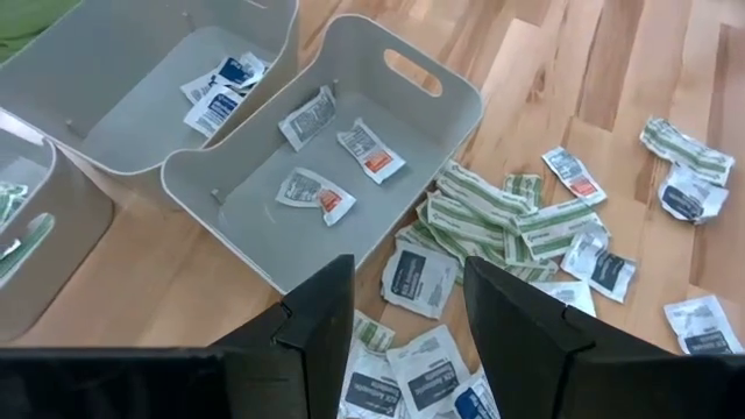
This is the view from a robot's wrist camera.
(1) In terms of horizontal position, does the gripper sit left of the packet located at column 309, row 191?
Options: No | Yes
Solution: No
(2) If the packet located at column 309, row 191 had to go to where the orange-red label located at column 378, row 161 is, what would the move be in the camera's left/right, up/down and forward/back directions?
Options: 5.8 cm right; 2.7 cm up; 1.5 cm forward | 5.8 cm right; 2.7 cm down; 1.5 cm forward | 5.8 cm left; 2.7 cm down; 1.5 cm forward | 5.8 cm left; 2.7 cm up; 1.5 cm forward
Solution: 5.8 cm right; 2.7 cm up; 1.5 cm forward
